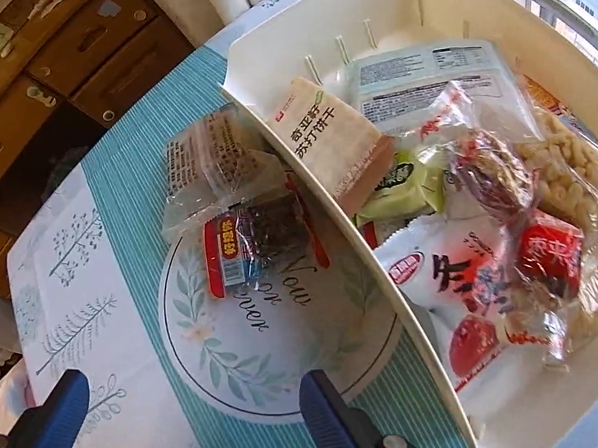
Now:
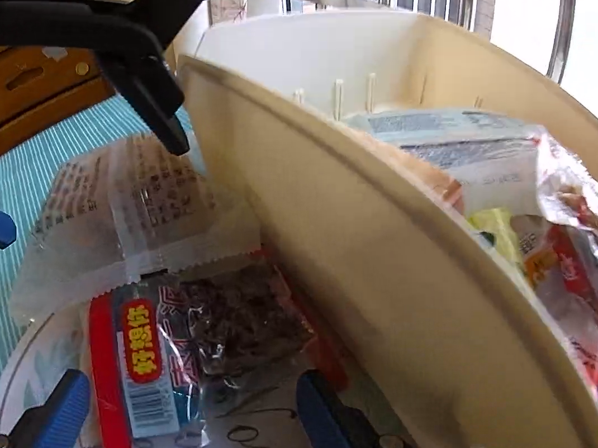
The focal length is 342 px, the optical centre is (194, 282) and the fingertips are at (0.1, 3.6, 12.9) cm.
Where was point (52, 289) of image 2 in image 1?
[183, 223]
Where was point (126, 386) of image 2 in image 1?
[221, 260]
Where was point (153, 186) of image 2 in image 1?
[224, 157]
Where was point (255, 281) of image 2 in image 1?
[284, 205]
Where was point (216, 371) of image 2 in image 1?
[263, 252]
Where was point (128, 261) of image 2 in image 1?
[220, 201]
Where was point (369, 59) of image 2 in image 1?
[361, 9]
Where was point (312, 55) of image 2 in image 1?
[310, 28]
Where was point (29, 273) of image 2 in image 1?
[169, 218]
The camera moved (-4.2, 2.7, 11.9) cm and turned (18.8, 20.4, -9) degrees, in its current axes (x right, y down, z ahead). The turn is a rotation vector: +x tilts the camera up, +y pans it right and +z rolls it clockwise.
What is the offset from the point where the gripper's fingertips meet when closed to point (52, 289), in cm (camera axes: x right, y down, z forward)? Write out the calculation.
Match in image 1: (183, 223)
Lens distortion: small
Corrected for the turn = (183, 223) rotated by (-18.8, -20.4, 9) degrees = (55, 325)
Disparity in y = 325 - 289 = 36 px
Pixels from centre = 325 - 282 = 43 px
Depth = (focal length * move down - pixels from centre * move ahead) / disparity = (342 * 2.7 - 43 * 11.9) / 36 = (923.4 - 511.7) / 36 = 411.7 / 36 = 11.4 cm
Right of the camera ~ -5.0 cm
Down from the camera ~ 0.2 cm
From the fingertips = (right, down, depth) - fingertips = (-5.0, 0.2, 11.4) - (0.1, 3.6, 12.9) = (-5.1, -3.4, -1.5) cm
Between the fingers? no
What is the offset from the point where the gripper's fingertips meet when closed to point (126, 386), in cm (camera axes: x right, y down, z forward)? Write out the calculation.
Match in image 1: (221, 260)
Lens distortion: too large to triangulate
Depth by eye ~ 11.3 cm
Right of the camera ~ -2.3 cm
Down from the camera ~ 3.6 cm
From the fingertips = (right, down, depth) - fingertips = (-2.3, 3.6, 11.3) - (0.1, 3.6, 12.9) = (-2.4, 0.0, -1.6) cm
Between the fingers? maybe
